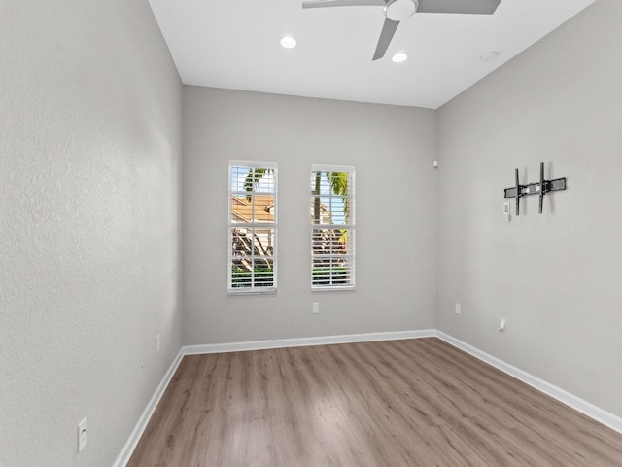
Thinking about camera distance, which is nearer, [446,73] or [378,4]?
[378,4]

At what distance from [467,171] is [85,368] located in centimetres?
388

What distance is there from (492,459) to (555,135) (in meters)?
2.47

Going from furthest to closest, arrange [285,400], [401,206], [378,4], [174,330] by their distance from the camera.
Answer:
[401,206], [174,330], [285,400], [378,4]

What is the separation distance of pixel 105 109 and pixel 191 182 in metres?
2.03

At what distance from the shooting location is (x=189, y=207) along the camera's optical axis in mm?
3596

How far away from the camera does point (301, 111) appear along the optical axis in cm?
389

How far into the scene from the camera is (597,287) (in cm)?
233

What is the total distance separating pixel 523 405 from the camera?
2482mm

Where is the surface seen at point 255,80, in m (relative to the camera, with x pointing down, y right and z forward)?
(-1.68, -0.61, 3.50)

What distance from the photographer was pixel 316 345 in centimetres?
382

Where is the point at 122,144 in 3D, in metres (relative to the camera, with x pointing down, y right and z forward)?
(-0.51, -1.08, 1.83)

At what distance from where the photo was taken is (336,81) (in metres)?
3.53

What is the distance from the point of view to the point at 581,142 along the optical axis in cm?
244

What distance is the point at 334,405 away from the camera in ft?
8.09

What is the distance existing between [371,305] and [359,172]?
1.70m

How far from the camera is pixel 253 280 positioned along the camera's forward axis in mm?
3746

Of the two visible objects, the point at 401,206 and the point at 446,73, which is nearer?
the point at 446,73

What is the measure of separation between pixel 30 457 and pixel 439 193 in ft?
14.2

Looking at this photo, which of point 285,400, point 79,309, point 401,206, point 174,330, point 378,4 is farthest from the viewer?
point 401,206

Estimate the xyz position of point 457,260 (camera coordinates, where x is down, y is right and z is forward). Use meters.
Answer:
(0.32, 1.78, 3.88)

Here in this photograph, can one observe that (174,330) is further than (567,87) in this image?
Yes

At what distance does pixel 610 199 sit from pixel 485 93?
176cm
